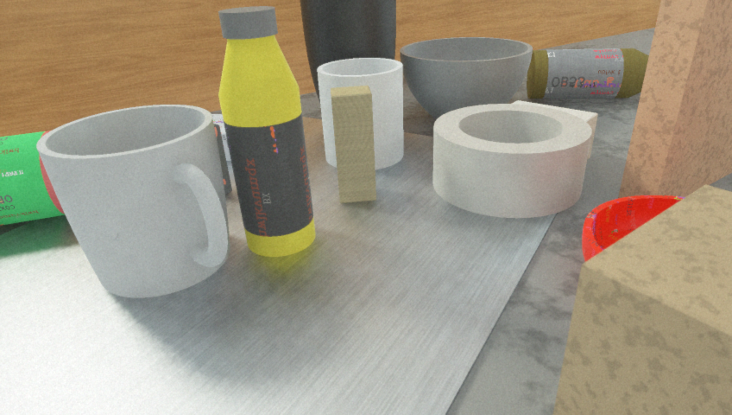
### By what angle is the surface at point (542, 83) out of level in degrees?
approx. 82 deg

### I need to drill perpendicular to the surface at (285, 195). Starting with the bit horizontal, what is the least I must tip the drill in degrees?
approx. 0 deg

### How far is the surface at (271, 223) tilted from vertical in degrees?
approx. 0 deg

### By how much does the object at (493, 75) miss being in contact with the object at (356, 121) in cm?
approx. 14.1 centimeters

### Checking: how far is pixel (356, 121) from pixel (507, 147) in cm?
approx. 10.5 centimeters

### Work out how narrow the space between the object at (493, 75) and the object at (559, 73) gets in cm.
approx. 3.0 centimeters

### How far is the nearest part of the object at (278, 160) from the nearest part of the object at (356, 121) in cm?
approx. 3.6 centimeters

